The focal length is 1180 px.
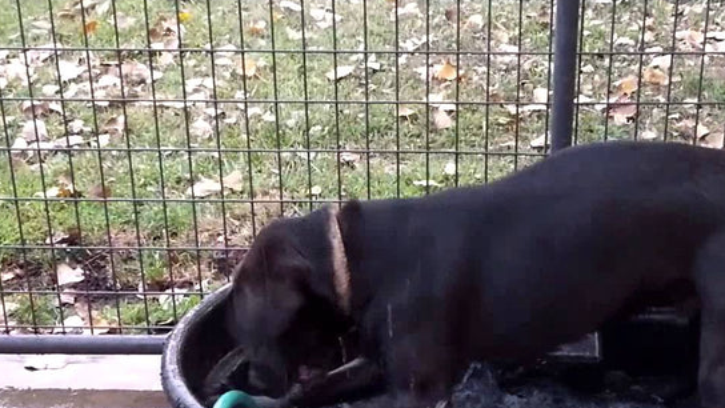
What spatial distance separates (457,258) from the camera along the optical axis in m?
2.73

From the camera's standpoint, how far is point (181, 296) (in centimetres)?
397

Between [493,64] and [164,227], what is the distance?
2.01 metres

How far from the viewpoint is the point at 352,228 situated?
2778 mm

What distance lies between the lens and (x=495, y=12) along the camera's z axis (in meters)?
6.16

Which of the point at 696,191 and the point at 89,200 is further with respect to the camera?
the point at 89,200

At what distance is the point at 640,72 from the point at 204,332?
1498mm

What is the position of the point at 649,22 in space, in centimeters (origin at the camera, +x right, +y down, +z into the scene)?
(143, -91, 582)

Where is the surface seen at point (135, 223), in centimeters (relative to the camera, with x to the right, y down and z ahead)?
(-75, 7, 402)

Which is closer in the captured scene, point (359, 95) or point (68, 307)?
point (68, 307)

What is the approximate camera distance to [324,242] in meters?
2.78

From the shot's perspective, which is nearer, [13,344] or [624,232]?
[624,232]

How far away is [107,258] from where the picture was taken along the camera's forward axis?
13.7ft

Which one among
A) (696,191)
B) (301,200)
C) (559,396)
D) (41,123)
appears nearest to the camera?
(696,191)

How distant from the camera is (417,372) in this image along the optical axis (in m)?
2.74

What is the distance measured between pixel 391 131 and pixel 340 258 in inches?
85.6

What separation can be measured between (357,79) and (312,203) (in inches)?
62.6

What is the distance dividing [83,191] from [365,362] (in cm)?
190

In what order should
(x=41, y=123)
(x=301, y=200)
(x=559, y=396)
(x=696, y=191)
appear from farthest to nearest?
(x=41, y=123) > (x=301, y=200) > (x=559, y=396) > (x=696, y=191)

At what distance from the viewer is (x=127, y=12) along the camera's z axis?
605 cm

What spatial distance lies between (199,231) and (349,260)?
167 centimetres

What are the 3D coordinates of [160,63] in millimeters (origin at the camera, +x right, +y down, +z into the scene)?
(-923, -646, 5580)

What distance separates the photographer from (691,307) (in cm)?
275
